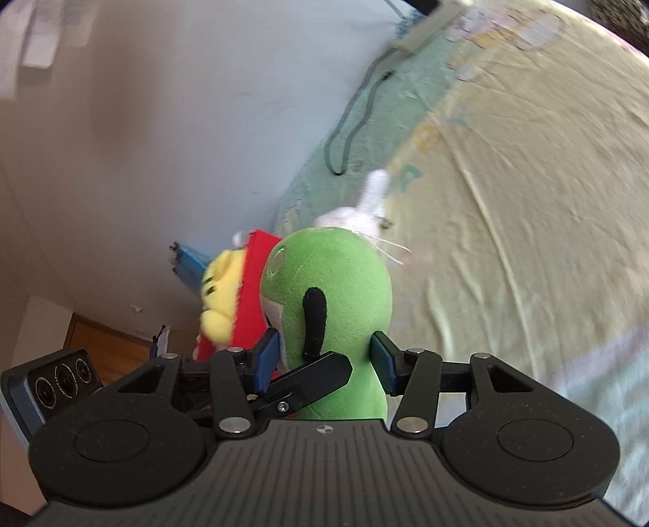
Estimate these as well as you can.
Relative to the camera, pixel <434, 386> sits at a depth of 7 cm.
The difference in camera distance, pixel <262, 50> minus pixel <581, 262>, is 37 cm.
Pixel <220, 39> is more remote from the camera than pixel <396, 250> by 16 cm.
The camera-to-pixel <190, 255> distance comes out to 108 cm.
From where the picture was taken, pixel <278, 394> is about 11 cm away.
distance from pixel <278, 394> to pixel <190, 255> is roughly 109 cm
